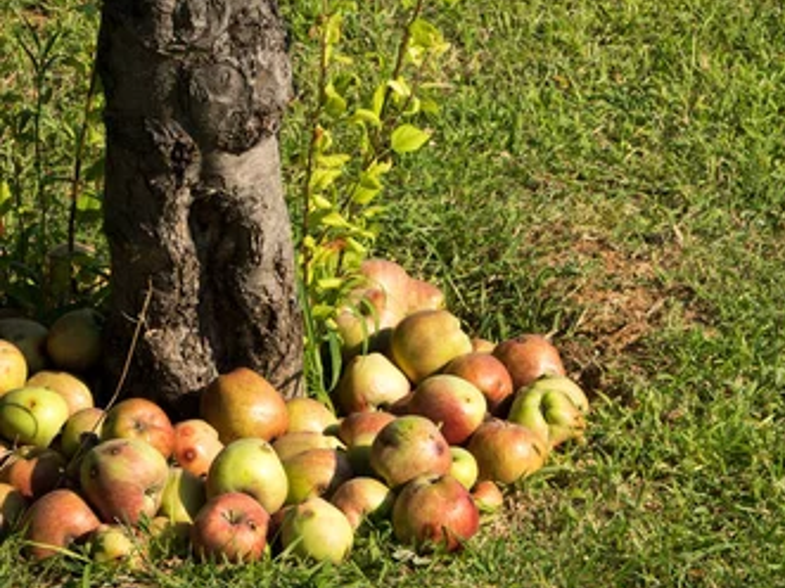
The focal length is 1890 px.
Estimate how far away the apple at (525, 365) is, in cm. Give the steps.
Endpoints: (504, 366), (558, 351)
True span ≈ 11.7 cm
Apparent span = √((558 − 504)² + (366 − 351)²) = 56 px
Distance = focal length × true span ÷ apparent span = 1890 × 11.7 ÷ 56 = 394.9 cm
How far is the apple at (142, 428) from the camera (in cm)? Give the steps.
Endpoints: (106, 415), (174, 435)
True span ≈ 13.3 cm
Apparent span = √((174 − 106)² + (435 − 415)²) = 71 px
Distance = focal length × true span ÷ apparent span = 1890 × 13.3 ÷ 71 = 354.0 cm
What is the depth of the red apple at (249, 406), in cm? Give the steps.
Endpoints: (200, 406), (286, 406)
True span ≈ 16.6 cm
Apparent span = 286 − 200 = 86 px
Distance = focal length × true span ÷ apparent span = 1890 × 16.6 ÷ 86 = 364.8 cm
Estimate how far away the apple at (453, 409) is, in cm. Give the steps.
Endpoints: (422, 382), (478, 428)
True span ≈ 14.3 cm
Apparent span = √((478 − 422)² + (428 − 382)²) = 72 px
Distance = focal length × true span ÷ apparent span = 1890 × 14.3 ÷ 72 = 375.4 cm
